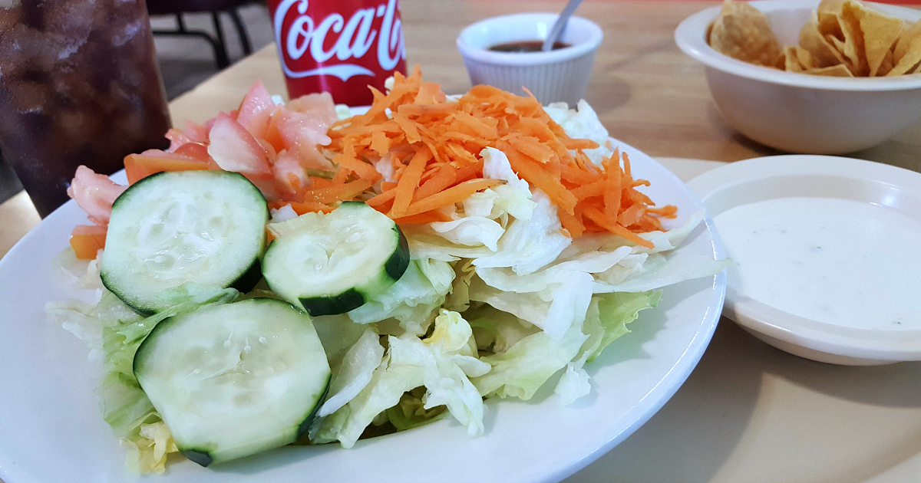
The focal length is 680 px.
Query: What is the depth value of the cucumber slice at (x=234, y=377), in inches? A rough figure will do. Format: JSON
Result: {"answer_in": 6}
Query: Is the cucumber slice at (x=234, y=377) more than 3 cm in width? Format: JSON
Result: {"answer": true}
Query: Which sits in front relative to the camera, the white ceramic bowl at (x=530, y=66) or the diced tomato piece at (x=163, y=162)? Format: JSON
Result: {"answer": "diced tomato piece"}
